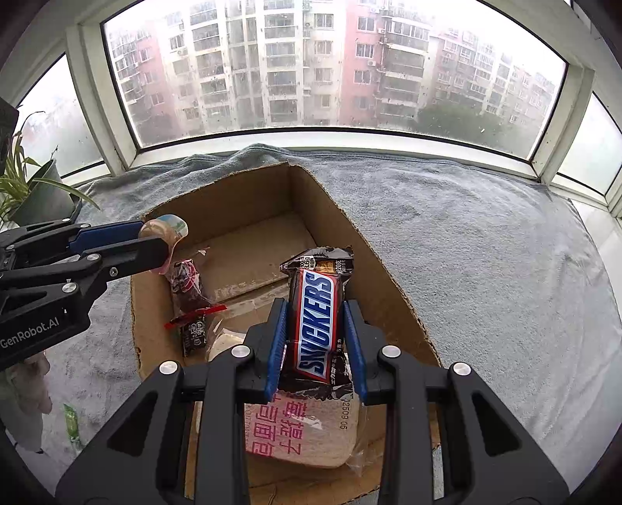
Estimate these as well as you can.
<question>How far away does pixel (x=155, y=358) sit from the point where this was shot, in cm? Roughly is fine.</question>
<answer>Roughly 13 cm</answer>
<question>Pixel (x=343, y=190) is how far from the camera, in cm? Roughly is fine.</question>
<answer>Roughly 29 cm</answer>
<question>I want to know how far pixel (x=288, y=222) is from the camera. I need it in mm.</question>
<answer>Roughly 251 mm</answer>
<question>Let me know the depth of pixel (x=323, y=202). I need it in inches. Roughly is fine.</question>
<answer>Roughly 8 in</answer>
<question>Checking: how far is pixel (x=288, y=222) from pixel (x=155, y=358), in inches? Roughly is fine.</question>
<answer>Roughly 7 in</answer>
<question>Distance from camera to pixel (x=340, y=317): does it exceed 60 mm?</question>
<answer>Yes</answer>
